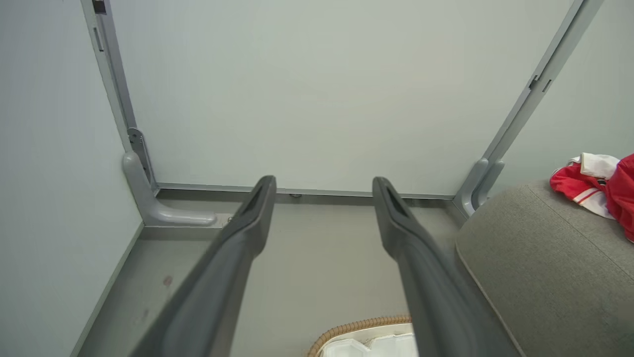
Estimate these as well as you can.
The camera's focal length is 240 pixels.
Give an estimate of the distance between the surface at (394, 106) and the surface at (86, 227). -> 65.5 cm
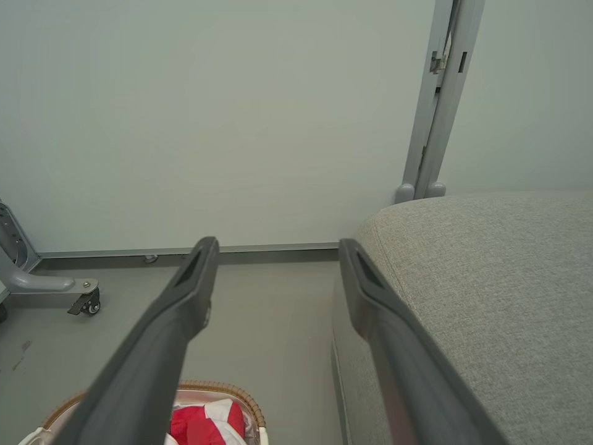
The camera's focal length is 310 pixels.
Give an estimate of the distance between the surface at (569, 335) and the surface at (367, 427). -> 19.0 cm
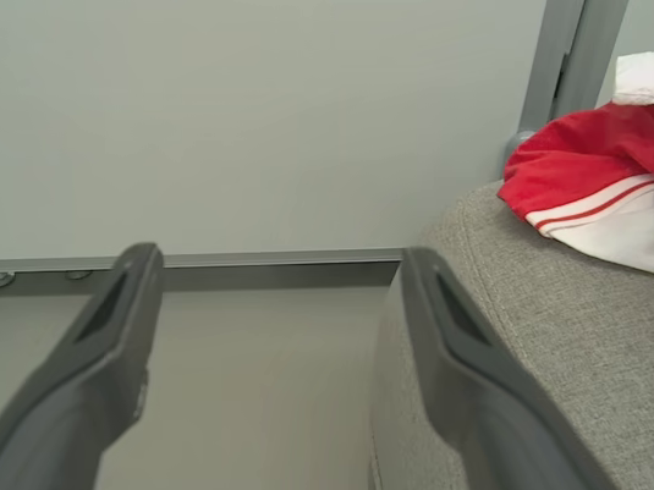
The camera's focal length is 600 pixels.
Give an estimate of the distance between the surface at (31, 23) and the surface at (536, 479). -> 62.4 cm
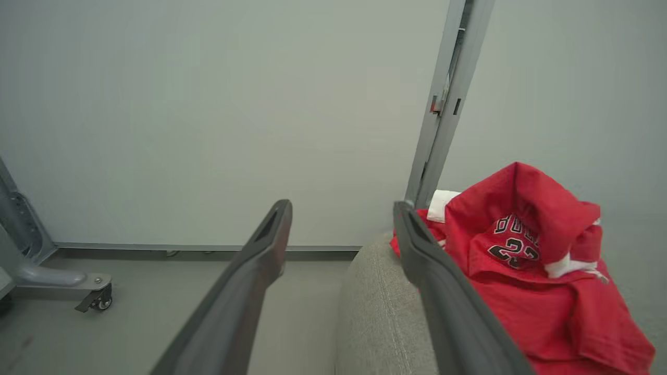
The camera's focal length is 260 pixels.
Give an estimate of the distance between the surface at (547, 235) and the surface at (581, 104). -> 59.9 cm
